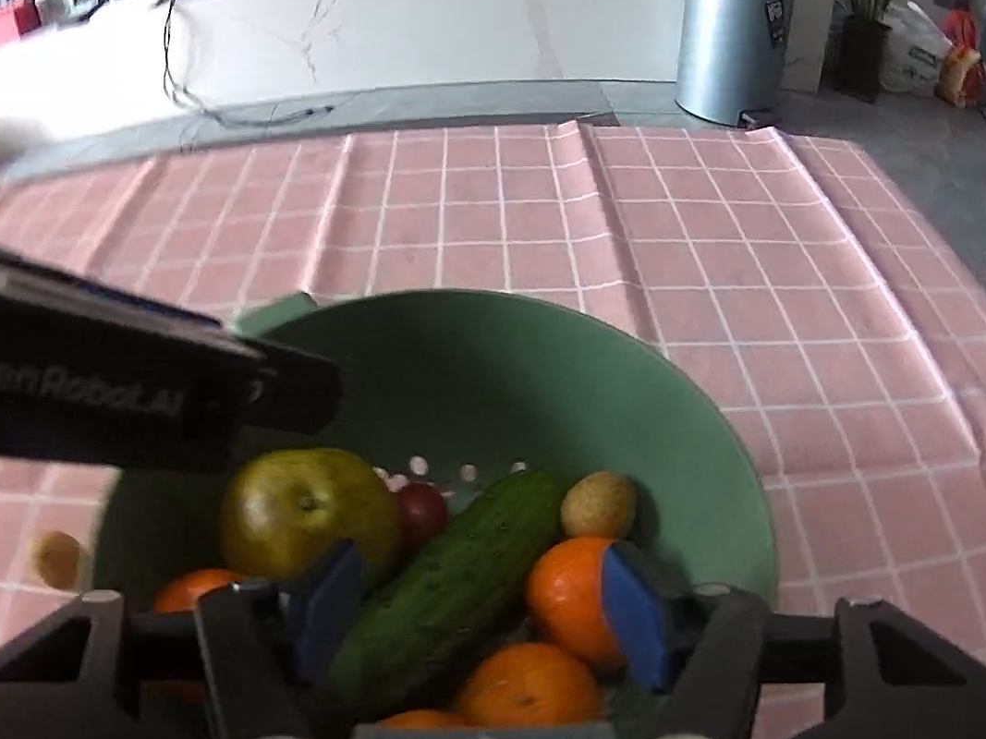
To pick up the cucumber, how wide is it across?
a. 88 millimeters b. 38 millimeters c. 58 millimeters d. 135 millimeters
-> b
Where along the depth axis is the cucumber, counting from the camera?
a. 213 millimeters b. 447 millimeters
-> a
